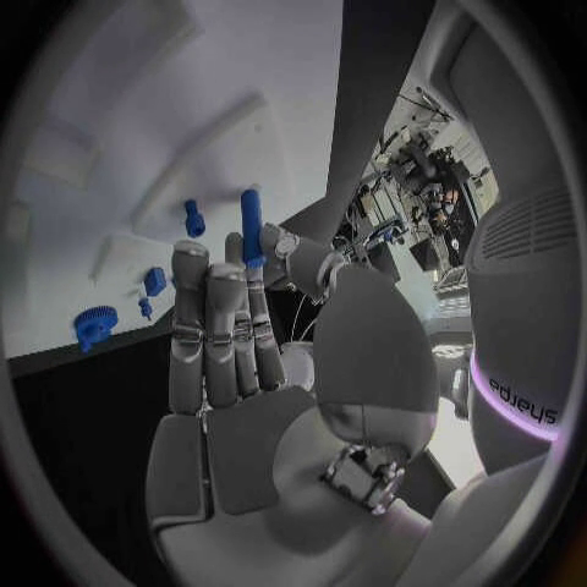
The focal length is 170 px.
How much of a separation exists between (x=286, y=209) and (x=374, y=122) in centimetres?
13.0

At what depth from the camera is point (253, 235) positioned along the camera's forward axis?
0.12 metres

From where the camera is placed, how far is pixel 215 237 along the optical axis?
0.533ft

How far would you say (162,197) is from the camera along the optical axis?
0.260 feet

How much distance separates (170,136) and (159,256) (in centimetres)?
10.0

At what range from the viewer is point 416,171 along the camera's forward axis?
1545 millimetres

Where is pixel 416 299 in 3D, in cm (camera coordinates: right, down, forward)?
(278.5, 10.4, 295.3)

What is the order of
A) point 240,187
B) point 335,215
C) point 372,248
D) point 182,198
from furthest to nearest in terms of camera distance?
point 372,248 → point 335,215 → point 240,187 → point 182,198

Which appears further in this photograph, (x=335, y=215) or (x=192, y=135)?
(x=335, y=215)

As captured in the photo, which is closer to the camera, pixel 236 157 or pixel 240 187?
pixel 236 157

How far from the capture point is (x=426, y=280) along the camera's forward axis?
9.123ft

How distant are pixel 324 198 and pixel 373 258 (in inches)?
49.70

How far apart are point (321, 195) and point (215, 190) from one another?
0.15m

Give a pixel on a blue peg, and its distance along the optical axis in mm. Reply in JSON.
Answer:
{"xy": [253, 228], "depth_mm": 118}

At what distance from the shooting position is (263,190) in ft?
0.45

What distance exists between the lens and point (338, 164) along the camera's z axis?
0.536 feet

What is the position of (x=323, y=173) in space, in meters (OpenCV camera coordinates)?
(0.038, -0.106, 0.161)

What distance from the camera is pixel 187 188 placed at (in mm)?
87
